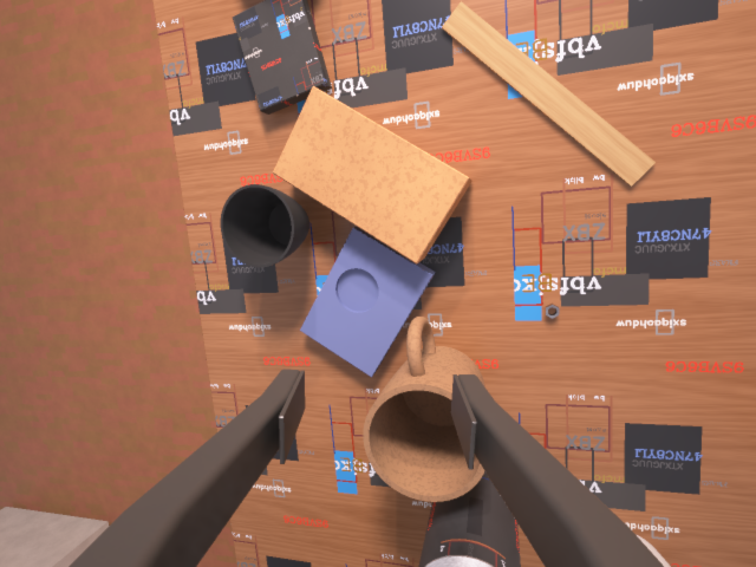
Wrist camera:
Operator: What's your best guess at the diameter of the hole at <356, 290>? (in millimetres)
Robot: 38 mm
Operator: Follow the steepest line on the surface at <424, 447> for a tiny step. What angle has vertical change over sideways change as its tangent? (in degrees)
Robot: 87 deg
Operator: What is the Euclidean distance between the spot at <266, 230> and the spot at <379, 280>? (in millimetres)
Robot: 113 mm
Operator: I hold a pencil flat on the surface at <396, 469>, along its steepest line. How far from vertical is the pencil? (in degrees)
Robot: 1 deg
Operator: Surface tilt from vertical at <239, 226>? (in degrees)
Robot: 10 deg
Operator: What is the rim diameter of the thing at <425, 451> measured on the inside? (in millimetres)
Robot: 74 mm
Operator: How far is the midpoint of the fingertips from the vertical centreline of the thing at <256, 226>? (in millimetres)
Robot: 145 mm
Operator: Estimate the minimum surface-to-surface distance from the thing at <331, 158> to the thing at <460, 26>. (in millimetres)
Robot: 67 mm
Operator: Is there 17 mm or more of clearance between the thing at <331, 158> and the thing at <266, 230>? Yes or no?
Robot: no
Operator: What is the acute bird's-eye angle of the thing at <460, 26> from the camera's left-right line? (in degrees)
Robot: 41 deg
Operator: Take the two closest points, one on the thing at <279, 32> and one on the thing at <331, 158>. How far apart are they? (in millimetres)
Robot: 7 mm
